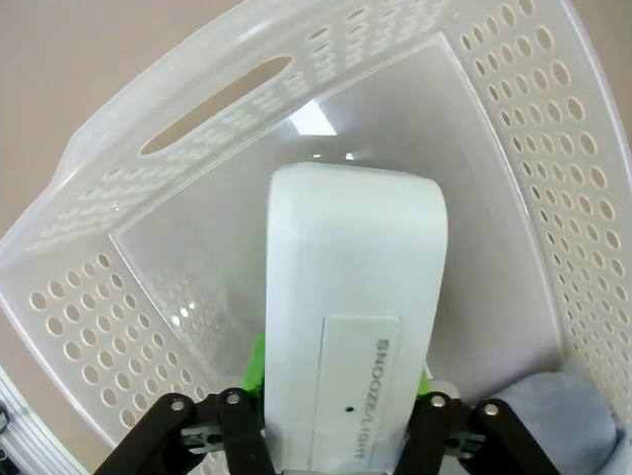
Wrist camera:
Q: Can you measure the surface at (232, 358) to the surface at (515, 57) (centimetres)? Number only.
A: 18.7
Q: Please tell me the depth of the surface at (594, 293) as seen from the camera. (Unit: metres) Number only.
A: 0.125
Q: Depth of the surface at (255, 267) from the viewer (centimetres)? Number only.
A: 17.0
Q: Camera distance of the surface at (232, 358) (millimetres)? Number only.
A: 183
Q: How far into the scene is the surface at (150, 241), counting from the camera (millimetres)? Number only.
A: 169
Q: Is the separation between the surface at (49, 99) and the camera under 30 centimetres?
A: yes
